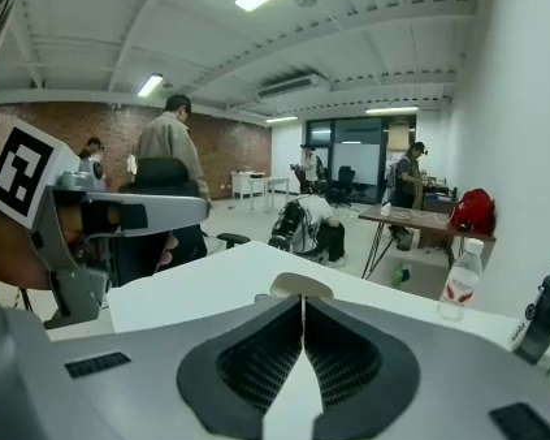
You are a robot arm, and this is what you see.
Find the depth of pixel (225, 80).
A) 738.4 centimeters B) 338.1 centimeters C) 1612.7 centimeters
B)
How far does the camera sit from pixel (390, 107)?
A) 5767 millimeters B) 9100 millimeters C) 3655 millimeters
C)
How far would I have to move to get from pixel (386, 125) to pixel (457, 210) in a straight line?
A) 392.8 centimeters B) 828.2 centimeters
A)
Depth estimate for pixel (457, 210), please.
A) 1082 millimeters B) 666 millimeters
A)
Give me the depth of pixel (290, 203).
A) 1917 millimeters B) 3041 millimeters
A)
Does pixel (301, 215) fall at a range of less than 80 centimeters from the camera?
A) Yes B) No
B)
